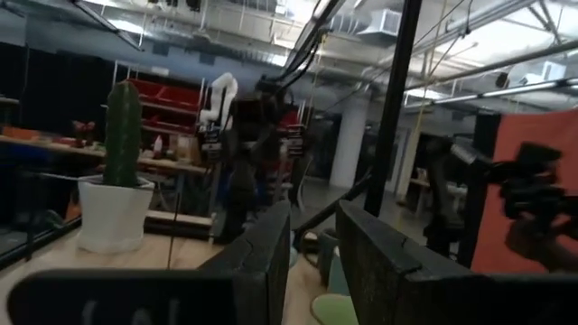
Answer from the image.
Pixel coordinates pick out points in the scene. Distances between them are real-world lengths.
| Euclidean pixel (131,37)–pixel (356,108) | 4.0 metres |
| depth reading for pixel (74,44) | 4.4 metres |
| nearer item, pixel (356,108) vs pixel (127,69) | Pixel (127,69) |
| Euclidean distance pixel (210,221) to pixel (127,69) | 4.2 metres |
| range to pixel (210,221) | 0.9 metres |
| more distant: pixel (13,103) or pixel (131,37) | Pixel (131,37) |
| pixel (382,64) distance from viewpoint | 4.6 metres |
